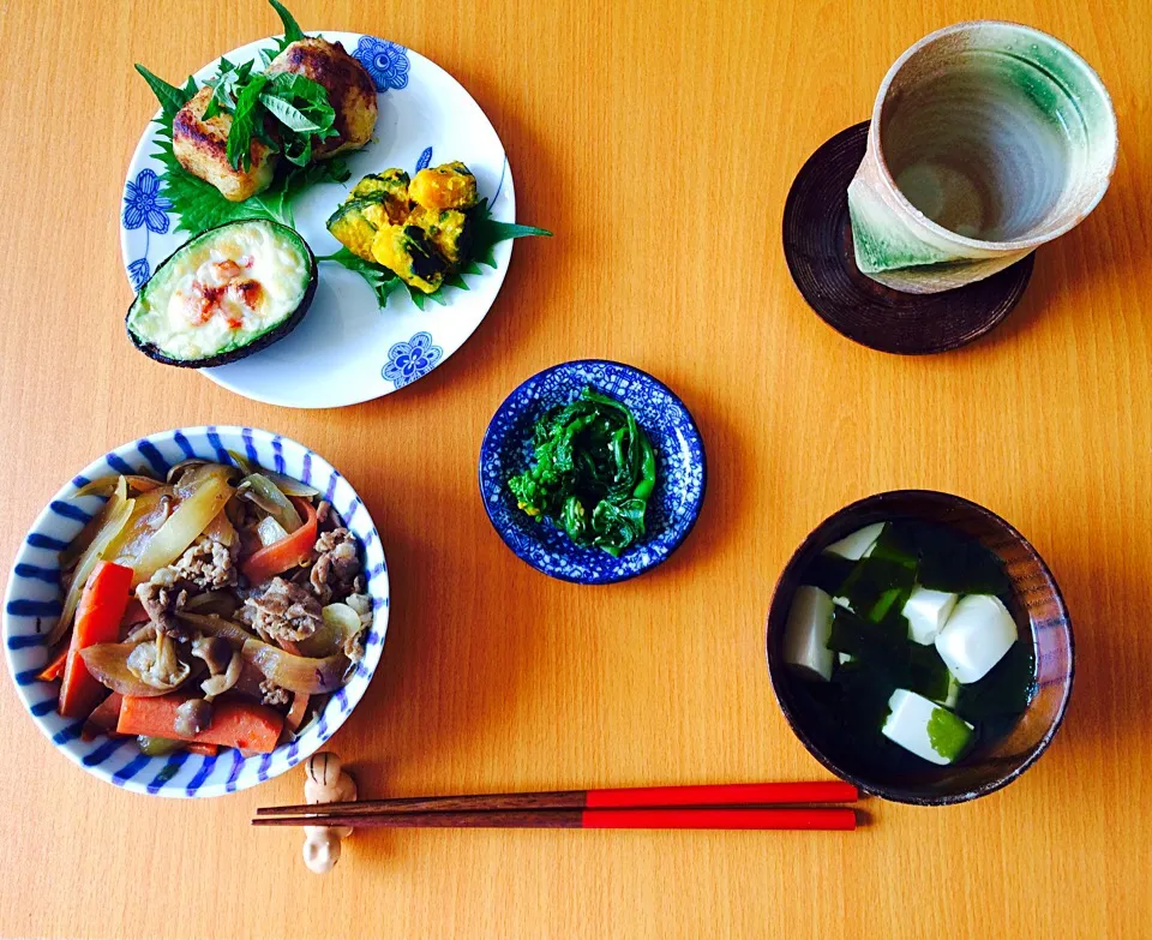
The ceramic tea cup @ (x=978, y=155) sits 47.1 centimeters from the camera.
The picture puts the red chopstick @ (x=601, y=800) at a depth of 47.0 centimeters.
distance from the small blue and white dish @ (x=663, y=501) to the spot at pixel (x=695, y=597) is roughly 3.9 centimeters
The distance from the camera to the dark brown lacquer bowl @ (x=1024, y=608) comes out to 44.6 centimeters.
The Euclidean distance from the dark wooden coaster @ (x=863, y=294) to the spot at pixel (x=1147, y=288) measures 11.5 centimeters.
